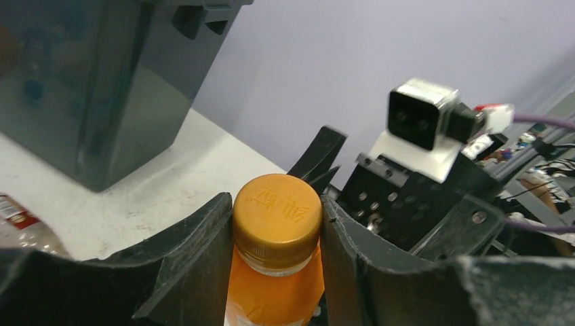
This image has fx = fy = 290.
Prompt: For the log: distance between point (220, 174) and point (151, 209) in millimetres? A rough figure will do.
Response: 180 millimeters

Prompt: So how far is point (376, 133) from point (249, 15) in millimetres? A rough figure will do.
Response: 421 millimeters

Prompt: Point (170, 63) and point (148, 122): how much farther off is the second one in millimetres? A rough figure will do.
Response: 66 millimeters

Prompt: depth check: point (201, 287) beyond point (151, 209)? (Y/N)
Response: N

Prompt: Give me the range from the camera to point (376, 133). (Unit: millimetres) A rough figure will do.
Response: 745 millimeters

Prompt: depth of point (249, 15)
(Unit: millimetres) A rough figure will do.
Response: 689 millimeters

Prompt: Along the viewing direction, how far away is point (220, 174) in millimetres? A rough figure will do.
Response: 651 millimeters

